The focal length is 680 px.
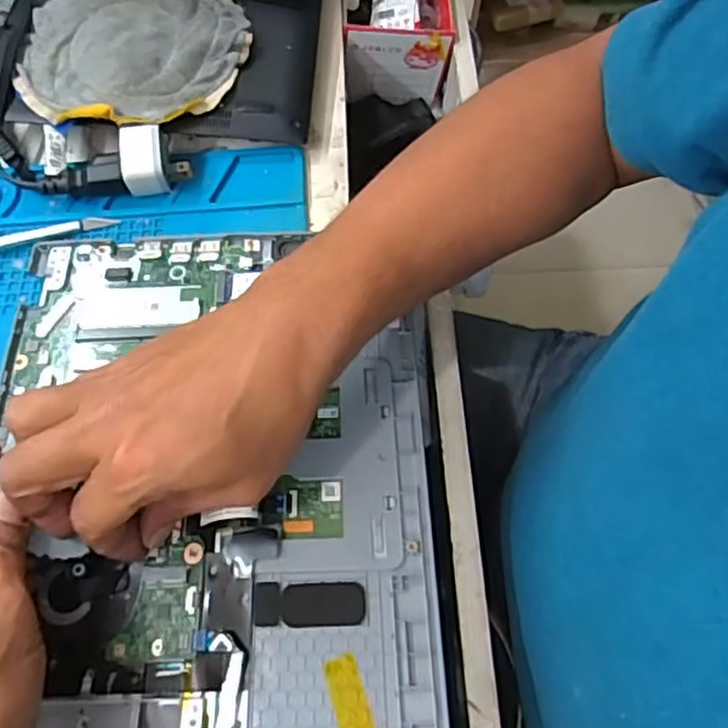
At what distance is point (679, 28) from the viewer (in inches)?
12.08

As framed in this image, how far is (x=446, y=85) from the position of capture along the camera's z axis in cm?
57.4

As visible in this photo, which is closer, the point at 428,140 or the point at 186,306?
the point at 428,140

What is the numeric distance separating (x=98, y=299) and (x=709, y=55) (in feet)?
1.15

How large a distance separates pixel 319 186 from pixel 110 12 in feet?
0.66

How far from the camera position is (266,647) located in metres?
0.34

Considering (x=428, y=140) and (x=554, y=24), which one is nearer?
(x=428, y=140)

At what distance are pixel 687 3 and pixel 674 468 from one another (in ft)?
0.71

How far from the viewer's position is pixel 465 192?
0.33m

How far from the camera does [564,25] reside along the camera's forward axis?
1313mm

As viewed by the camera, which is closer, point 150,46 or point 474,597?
point 474,597

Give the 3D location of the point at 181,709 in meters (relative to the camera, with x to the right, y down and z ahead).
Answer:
(-0.083, 0.150, 0.330)

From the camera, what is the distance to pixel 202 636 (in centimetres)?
33.9

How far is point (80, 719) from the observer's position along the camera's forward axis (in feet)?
1.08

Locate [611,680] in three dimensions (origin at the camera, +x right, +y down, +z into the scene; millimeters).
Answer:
(103, 128, 317)

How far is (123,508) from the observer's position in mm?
290

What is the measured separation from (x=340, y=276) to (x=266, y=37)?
26.2 centimetres

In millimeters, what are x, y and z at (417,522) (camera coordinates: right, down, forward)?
(26, 76, 363)

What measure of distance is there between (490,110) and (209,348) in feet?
0.62

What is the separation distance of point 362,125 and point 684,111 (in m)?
0.32

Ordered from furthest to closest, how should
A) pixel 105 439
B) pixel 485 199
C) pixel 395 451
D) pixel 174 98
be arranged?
pixel 174 98 > pixel 395 451 > pixel 485 199 > pixel 105 439

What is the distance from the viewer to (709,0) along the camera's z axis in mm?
302

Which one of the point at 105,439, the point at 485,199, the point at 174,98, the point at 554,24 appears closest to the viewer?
the point at 105,439
